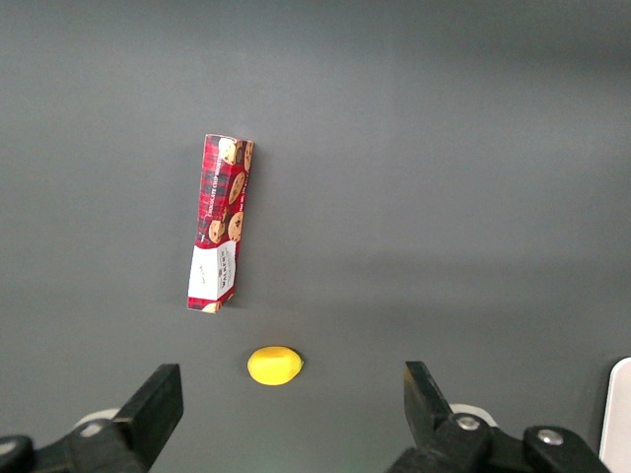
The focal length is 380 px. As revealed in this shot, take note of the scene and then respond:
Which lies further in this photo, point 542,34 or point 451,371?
point 451,371

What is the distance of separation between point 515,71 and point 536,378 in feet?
1.563

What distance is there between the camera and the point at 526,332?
603mm

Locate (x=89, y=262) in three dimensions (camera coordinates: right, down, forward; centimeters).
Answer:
(-34.1, 3.1, 56.6)

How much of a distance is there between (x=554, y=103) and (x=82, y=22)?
0.650 m

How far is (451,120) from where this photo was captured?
534 mm

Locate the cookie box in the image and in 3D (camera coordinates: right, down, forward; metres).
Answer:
(219,225), at (-0.126, -0.021, 0.488)

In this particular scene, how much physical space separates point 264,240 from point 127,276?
0.699ft

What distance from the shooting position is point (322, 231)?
566 millimetres

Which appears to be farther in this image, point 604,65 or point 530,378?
point 530,378

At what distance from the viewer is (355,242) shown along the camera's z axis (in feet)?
1.870

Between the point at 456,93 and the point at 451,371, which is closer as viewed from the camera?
the point at 456,93

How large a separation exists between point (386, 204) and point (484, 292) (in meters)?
0.207

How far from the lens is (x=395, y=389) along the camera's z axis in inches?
25.45

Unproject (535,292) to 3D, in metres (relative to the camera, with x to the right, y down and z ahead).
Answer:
(0.337, 0.078, 0.589)

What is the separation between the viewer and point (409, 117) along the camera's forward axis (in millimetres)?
533

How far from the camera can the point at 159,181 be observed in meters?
0.542

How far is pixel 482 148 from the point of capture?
0.542 meters
